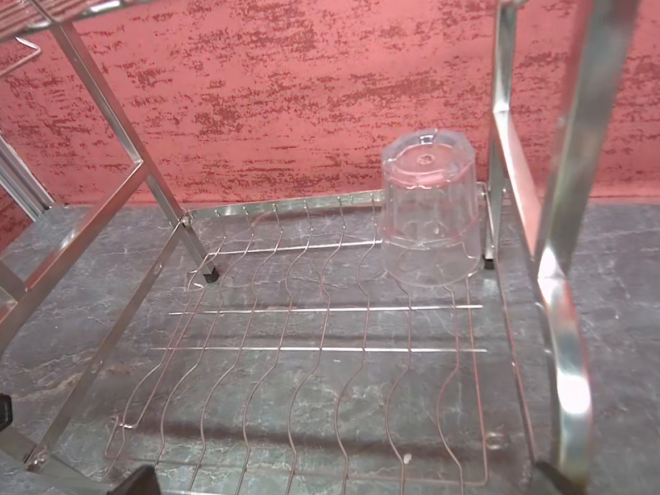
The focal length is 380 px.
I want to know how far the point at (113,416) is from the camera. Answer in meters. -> 0.351 meters
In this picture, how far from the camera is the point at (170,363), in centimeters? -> 38.2 centimeters
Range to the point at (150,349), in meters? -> 0.401 meters
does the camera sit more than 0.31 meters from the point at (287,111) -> yes
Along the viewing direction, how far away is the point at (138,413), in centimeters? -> 34.8 centimeters
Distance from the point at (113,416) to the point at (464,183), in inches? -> 14.1 inches
